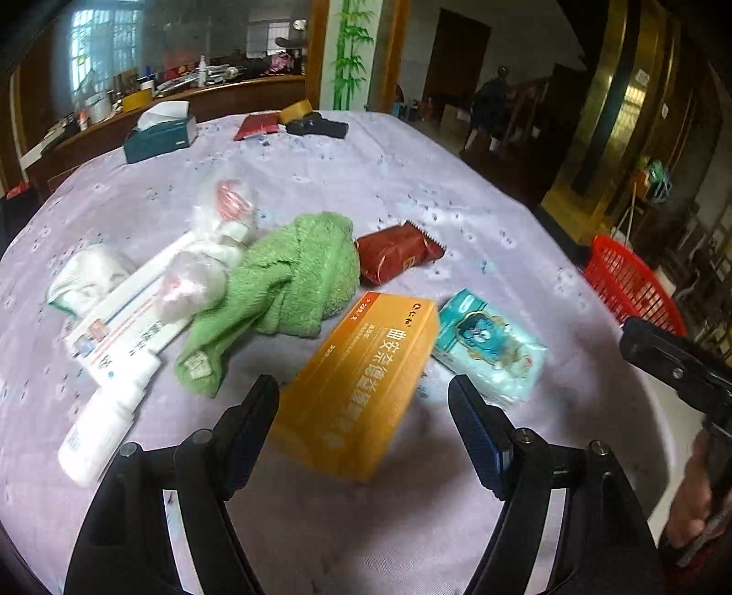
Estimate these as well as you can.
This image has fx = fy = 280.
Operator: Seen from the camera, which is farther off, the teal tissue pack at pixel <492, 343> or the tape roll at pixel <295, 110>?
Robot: The tape roll.
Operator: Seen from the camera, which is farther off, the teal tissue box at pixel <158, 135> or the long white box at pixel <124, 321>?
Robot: The teal tissue box.
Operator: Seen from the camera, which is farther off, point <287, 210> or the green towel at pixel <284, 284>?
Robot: Point <287, 210>.
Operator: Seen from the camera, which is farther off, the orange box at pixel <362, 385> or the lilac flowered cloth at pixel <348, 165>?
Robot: The lilac flowered cloth.
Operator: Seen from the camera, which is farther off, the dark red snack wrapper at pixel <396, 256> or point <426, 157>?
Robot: Point <426, 157>.
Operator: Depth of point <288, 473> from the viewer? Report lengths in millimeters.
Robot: 118 mm.
